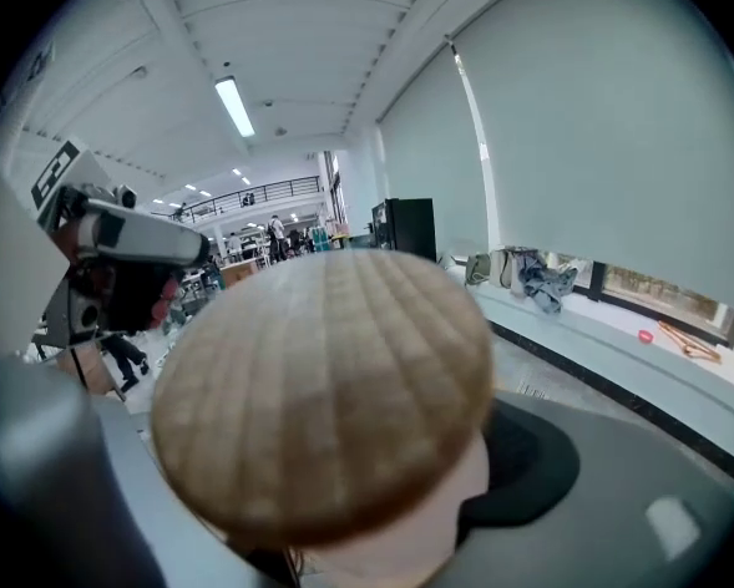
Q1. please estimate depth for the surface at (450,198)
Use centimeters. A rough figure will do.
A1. 166 centimeters.

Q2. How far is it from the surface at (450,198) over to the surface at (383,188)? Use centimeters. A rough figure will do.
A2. 146 centimeters.

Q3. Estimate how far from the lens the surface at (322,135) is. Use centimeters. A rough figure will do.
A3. 302 centimeters.

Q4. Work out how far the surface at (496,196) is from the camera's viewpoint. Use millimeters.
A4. 1179 millimeters.

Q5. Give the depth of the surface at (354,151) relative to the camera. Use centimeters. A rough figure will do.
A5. 311 centimeters.

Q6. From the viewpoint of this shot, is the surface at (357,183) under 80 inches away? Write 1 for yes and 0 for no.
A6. 0

